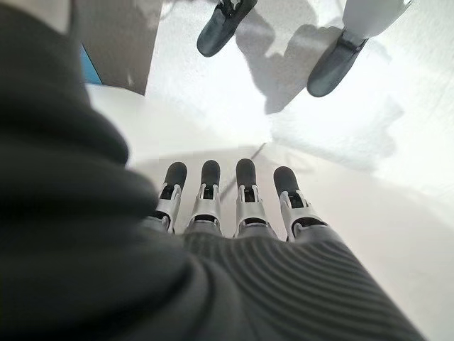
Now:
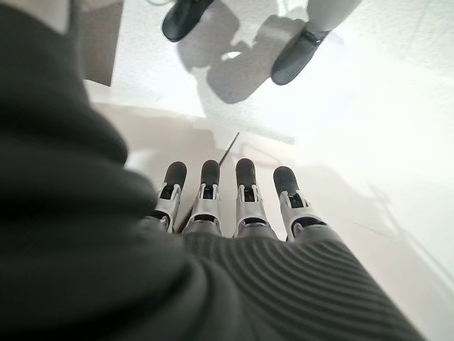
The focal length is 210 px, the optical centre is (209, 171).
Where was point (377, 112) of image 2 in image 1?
[424, 128]
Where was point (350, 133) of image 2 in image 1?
[392, 149]
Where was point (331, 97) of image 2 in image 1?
[371, 110]
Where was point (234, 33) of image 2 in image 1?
[269, 44]
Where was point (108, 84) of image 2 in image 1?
[143, 94]
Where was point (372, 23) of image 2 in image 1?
[418, 32]
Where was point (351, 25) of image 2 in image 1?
[395, 34]
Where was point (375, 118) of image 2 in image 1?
[422, 134]
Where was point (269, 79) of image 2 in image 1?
[304, 90]
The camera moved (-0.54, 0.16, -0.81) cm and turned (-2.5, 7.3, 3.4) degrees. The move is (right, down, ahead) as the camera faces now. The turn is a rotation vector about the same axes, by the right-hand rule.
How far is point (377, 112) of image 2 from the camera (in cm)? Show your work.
In image 1: (424, 128)
Lens distortion: small
Corrected for the turn = (424, 128) rotated by (2.5, -7.3, -3.4) degrees = (374, 113)
Parallax in x = 374 - 377 = -3 px, too small to triangulate
Depth ≈ 46.2 cm
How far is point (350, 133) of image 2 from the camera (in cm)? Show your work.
In image 1: (392, 149)
Lens distortion: small
Corrected for the turn = (392, 149) rotated by (2.5, -7.3, -3.4) degrees = (349, 133)
Parallax in x = 349 - 350 = -1 px, too small to triangulate
Depth ≈ 48.6 cm
